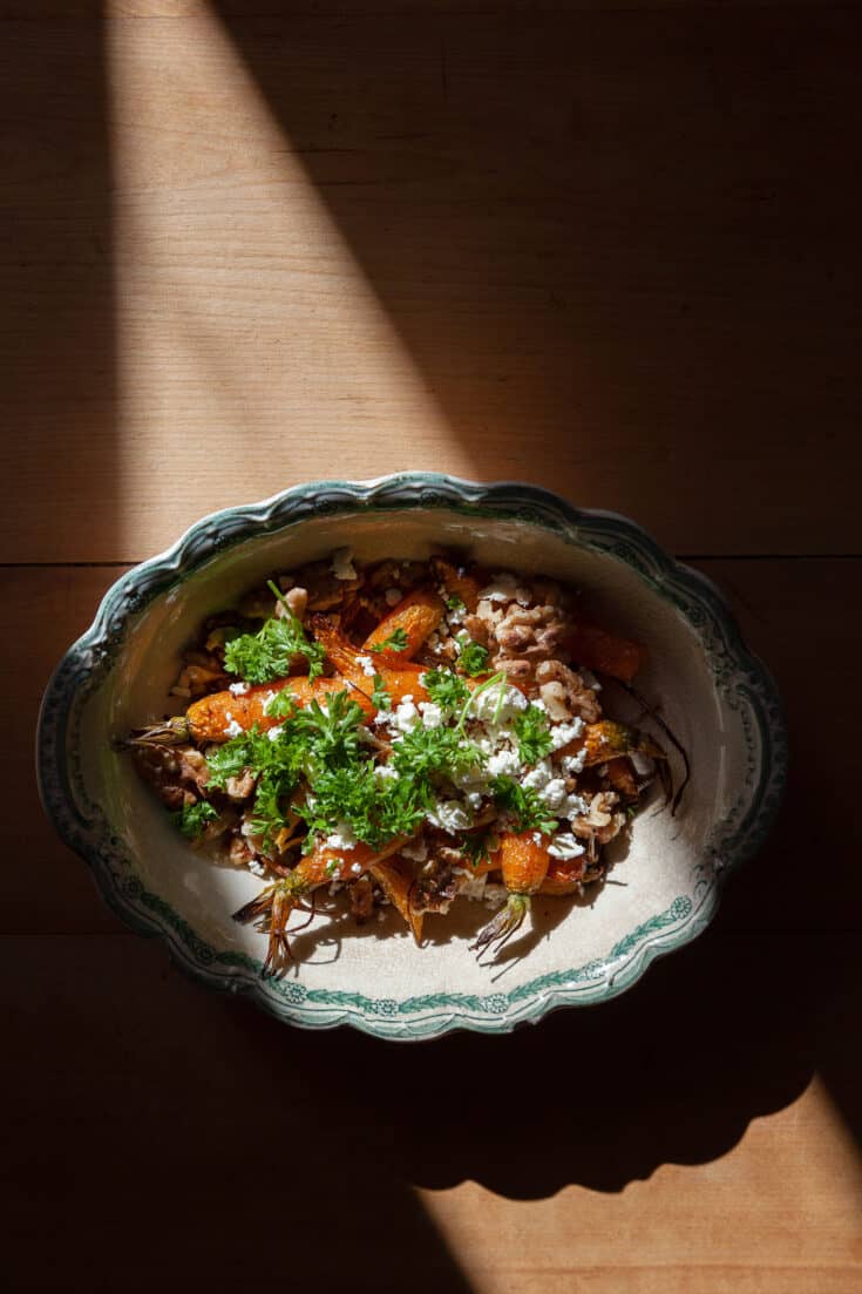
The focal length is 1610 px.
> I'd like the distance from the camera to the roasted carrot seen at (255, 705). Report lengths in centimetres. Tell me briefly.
It's about 54.6 centimetres away.
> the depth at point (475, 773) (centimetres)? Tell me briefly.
Its depth is about 53.8 centimetres.
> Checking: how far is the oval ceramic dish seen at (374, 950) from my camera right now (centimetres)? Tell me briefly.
It's about 56.2 centimetres away.
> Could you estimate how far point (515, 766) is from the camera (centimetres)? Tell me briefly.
54.0 centimetres.
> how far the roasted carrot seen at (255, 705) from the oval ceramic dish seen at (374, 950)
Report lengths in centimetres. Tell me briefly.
Roughly 9.6 centimetres.
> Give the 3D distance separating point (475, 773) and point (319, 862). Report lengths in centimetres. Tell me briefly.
Somewhere around 6.2 centimetres.
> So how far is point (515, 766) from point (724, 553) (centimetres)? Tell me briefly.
Roughly 12.3 centimetres.
